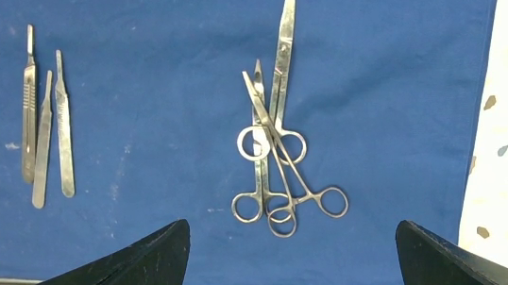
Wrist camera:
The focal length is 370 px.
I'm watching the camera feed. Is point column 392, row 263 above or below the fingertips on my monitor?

Point column 392, row 263 appears below the fingertips in the image.

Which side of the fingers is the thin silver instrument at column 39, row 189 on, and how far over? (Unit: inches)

9.0 inches left or so.

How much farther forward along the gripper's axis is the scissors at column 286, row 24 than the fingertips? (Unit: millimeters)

Approx. 182 millimeters.

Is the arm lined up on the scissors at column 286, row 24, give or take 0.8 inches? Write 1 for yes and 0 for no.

1

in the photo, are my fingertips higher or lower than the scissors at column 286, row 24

The fingertips are lower in the photo.

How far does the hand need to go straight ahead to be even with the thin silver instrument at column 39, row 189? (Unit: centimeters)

Something like 12.3 centimeters.

